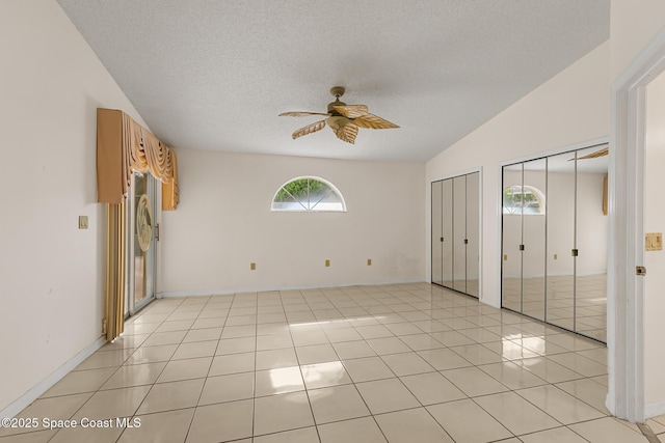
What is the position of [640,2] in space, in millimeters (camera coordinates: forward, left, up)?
(1668, -1718, 1223)

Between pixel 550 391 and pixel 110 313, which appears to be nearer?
pixel 550 391

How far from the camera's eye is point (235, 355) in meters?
2.80

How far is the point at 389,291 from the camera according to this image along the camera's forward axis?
549 centimetres

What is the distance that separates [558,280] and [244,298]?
4406 millimetres

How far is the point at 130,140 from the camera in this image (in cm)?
308

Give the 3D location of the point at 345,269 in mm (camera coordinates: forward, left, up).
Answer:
(5910, -257, -944)

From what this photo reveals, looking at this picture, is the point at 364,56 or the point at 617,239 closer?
the point at 617,239

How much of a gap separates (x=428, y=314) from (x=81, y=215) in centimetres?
399

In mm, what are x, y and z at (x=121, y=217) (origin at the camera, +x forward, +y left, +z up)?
(3125, 2209, 43)

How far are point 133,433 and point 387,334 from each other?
7.74 ft

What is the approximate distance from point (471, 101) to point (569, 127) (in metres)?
1.15

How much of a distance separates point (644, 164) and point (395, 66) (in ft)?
7.27

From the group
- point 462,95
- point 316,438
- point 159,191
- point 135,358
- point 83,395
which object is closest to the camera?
point 316,438

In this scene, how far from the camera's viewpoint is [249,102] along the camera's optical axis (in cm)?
374

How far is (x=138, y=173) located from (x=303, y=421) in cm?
404

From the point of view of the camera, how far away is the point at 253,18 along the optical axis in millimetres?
2443

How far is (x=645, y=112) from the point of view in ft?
5.94

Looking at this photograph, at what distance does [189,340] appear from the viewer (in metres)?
3.17

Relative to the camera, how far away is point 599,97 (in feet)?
9.89

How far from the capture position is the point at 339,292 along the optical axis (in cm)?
543

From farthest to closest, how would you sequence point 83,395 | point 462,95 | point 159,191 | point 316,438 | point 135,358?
1. point 159,191
2. point 462,95
3. point 135,358
4. point 83,395
5. point 316,438
